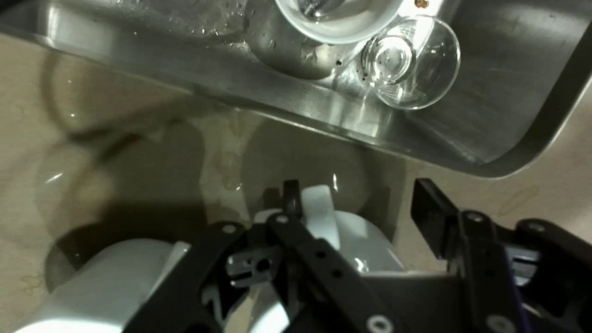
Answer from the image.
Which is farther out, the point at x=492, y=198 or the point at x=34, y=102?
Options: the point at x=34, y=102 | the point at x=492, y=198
the point at x=492, y=198
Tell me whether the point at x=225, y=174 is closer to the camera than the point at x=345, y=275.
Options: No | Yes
No
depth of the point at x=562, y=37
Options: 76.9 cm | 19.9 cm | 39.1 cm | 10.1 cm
19.9 cm
